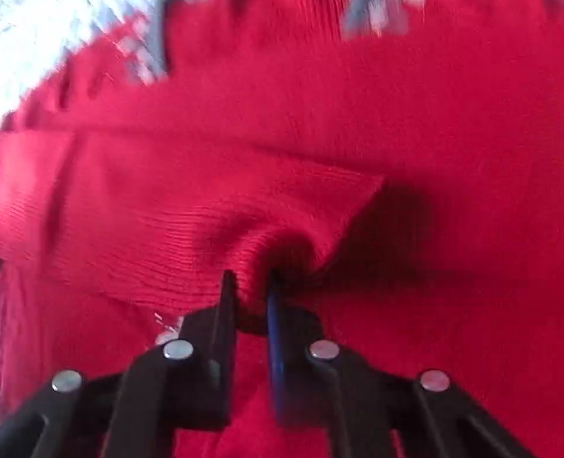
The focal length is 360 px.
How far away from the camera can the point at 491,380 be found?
0.120 metres

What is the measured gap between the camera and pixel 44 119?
0.253 metres

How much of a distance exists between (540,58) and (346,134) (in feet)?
0.351

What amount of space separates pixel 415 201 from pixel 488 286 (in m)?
0.048

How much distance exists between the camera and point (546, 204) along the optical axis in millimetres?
119

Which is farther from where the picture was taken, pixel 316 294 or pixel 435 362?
pixel 316 294

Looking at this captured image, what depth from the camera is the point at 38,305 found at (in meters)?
0.221

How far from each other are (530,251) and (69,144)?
0.287m

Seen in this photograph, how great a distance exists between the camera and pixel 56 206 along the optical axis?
0.727 ft

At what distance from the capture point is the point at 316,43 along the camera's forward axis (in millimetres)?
177

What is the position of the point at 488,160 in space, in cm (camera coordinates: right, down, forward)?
(8.9, -2.7, 13.3)

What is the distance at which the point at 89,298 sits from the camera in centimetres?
20.1

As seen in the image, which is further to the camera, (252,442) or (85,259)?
(85,259)

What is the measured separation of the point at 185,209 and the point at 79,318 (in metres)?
0.112

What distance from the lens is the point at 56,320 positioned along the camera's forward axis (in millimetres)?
210

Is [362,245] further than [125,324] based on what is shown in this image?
No

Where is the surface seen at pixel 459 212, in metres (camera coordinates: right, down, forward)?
(0.074, -0.006, 0.136)

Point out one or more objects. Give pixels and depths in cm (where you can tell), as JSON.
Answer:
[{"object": "red sweater", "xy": [423, 139], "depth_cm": 14.7}, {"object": "folded sleeve", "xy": [283, 232]}]
